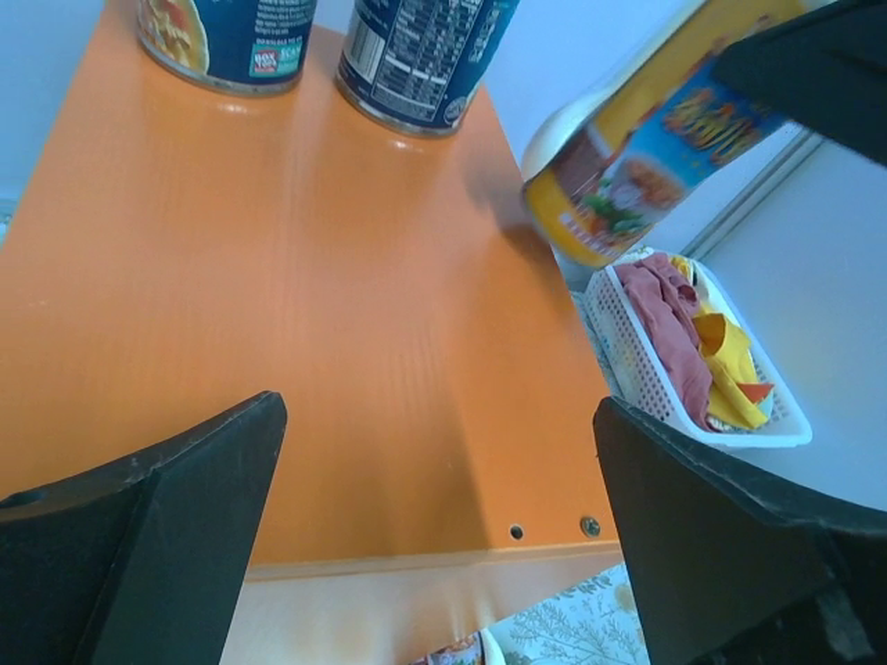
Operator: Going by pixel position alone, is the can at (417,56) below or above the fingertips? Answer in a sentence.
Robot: In the image, the can at (417,56) is above the fingertips.
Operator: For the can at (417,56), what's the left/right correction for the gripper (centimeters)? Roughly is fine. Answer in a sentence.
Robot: I'd say 1 centimetre to the left.
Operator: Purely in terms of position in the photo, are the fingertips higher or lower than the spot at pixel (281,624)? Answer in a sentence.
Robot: In the photo, the fingertips appear higher than the spot at pixel (281,624).
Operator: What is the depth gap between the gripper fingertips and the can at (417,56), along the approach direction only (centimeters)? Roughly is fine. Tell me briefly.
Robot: Close to 21 centimetres.
